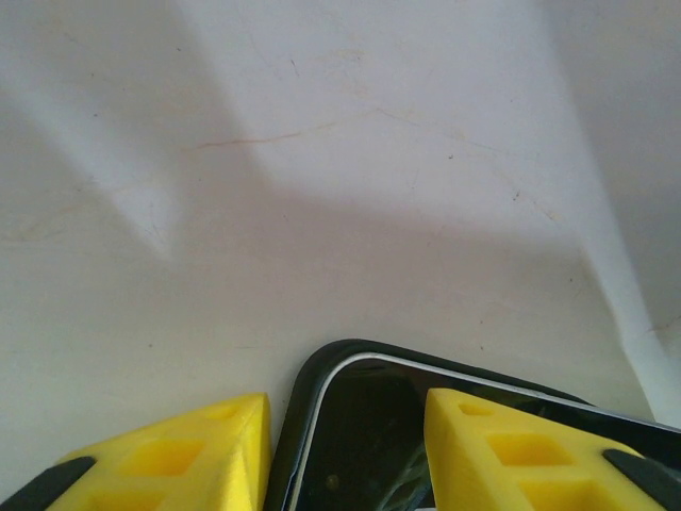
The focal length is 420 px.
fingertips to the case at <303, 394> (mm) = 11
